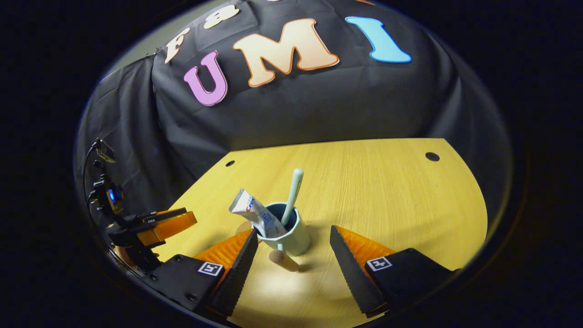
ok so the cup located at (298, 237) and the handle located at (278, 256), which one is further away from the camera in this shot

The cup.

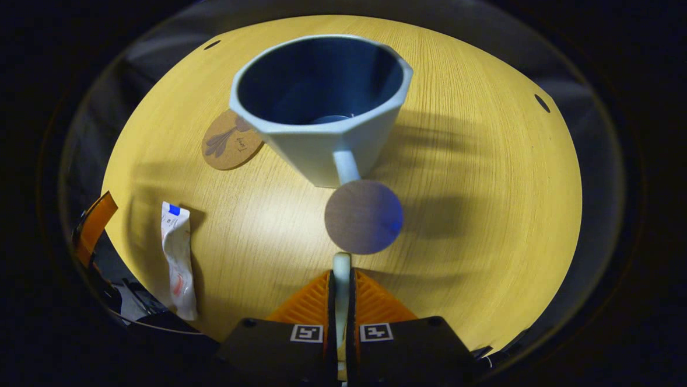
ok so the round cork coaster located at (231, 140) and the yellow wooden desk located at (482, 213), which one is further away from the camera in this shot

The round cork coaster.

